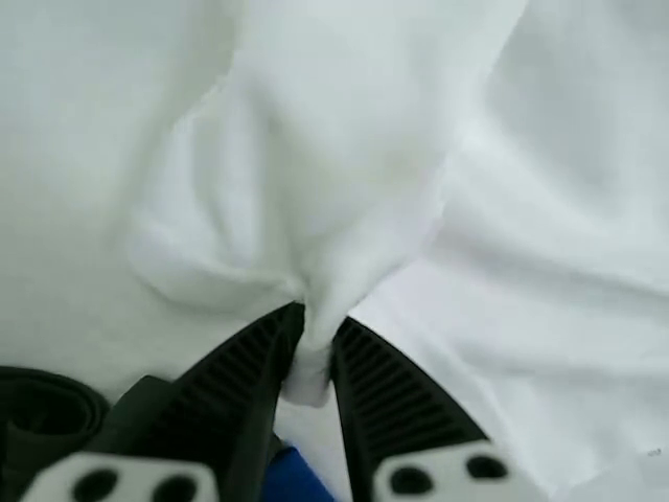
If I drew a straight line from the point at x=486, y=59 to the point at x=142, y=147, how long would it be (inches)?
4.1
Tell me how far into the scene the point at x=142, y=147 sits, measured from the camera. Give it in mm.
143
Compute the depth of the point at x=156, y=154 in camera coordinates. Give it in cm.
14.3
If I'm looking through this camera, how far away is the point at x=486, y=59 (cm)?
13.5
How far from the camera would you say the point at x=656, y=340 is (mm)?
167
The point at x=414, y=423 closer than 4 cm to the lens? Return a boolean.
False
